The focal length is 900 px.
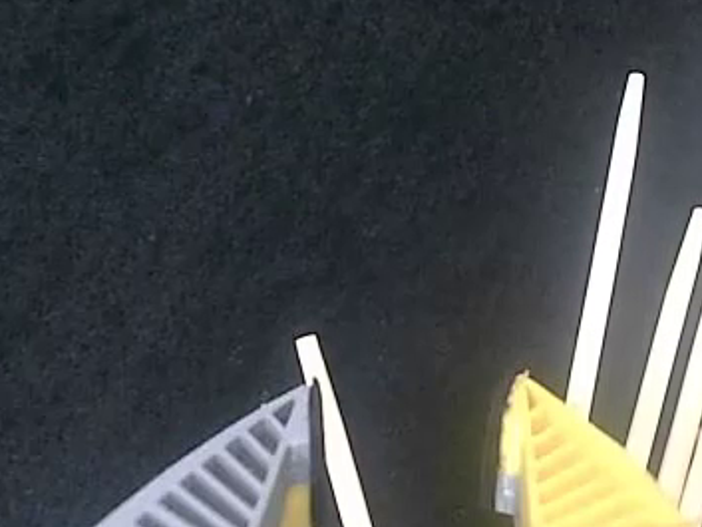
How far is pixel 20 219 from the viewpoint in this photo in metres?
0.205

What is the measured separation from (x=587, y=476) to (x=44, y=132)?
15.0 centimetres

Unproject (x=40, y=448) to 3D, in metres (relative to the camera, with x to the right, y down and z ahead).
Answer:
(-0.064, 0.038, 0.192)

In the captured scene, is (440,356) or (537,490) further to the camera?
(440,356)

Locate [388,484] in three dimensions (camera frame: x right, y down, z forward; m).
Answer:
(0.008, 0.048, 0.194)

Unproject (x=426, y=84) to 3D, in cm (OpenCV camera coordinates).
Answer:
(1.8, -4.3, 21.9)

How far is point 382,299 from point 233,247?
0.036m

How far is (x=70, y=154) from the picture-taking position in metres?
0.209

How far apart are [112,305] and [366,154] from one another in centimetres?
6.7

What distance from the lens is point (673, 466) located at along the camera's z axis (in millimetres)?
198

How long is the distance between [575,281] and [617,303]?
0.011m

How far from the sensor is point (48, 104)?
0.695ft

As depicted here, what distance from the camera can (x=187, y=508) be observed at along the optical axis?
9.8cm

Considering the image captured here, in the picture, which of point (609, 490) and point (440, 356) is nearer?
point (609, 490)

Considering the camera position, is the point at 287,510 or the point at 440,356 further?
the point at 440,356

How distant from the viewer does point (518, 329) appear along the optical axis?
20.4 cm

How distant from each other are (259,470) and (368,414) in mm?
92

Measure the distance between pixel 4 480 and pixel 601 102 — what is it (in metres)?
0.160

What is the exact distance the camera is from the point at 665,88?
0.222 meters

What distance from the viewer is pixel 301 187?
0.210 metres

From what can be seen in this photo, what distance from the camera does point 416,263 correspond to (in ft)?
0.679
